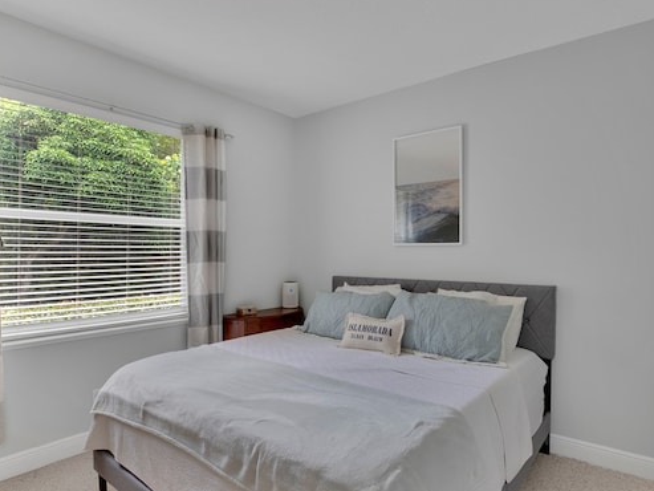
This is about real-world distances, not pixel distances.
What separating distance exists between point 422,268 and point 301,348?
1156 mm

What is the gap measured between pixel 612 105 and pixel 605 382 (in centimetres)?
167

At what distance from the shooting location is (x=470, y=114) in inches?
115

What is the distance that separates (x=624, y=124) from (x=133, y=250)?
3.35 meters

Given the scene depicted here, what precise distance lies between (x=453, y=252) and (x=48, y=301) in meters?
2.72

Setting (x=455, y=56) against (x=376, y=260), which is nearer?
(x=455, y=56)

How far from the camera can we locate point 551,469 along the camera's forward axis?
7.52 ft

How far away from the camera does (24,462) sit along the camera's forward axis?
2.49 m

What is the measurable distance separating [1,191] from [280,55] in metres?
1.88

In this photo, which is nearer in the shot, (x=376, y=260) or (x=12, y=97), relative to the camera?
(x=12, y=97)

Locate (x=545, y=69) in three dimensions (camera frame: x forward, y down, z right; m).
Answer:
(2.58, -1.15, 1.44)

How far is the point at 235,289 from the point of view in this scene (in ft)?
11.9

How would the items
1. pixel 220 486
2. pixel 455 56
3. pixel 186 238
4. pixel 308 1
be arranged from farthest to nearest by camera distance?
pixel 186 238
pixel 455 56
pixel 308 1
pixel 220 486

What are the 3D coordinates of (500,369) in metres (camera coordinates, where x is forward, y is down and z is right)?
(2.07, 0.66, 0.93)

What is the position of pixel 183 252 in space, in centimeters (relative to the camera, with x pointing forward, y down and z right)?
(335, 6, -114)

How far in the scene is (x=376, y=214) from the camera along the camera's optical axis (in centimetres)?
346

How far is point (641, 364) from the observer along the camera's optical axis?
7.22ft

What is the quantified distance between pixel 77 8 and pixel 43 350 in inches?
78.6

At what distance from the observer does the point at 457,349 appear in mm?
2335

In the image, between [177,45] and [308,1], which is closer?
[308,1]

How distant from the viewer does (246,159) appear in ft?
12.2

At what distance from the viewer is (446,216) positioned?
3.01m

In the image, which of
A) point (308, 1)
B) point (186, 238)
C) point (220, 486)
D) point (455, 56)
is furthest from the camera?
point (186, 238)
